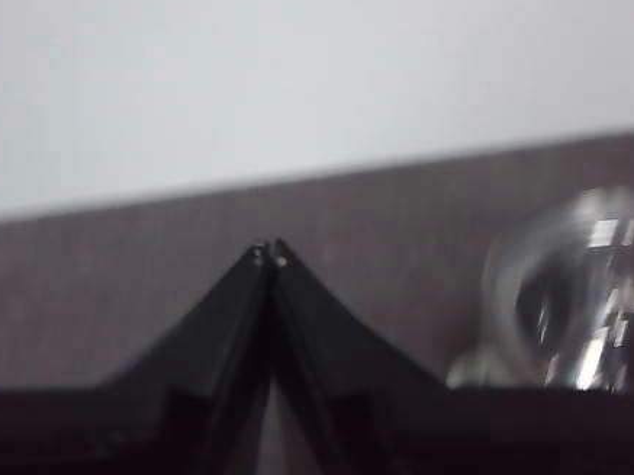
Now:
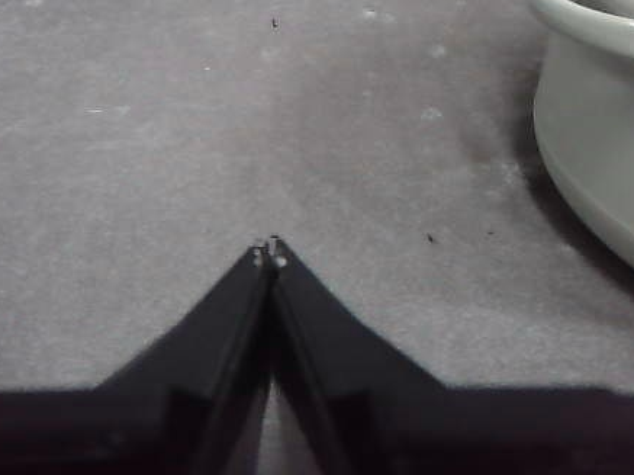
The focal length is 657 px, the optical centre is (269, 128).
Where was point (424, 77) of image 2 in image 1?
hidden
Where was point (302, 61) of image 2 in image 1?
hidden
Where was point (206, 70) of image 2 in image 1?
hidden
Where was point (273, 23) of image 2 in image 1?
hidden
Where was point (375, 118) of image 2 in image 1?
hidden
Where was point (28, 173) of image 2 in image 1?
out of view
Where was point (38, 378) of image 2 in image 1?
out of view
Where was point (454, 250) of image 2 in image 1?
out of view
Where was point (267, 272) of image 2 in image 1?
on the gripper
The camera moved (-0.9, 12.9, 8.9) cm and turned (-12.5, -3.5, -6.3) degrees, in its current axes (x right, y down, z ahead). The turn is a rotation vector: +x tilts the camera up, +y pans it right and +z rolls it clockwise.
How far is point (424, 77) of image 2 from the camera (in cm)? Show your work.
Match in image 1: hidden, so can't triangulate
Depth ~ 43.7 cm
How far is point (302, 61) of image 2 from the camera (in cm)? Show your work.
Match in image 1: hidden, so can't triangulate
Depth ~ 46.5 cm
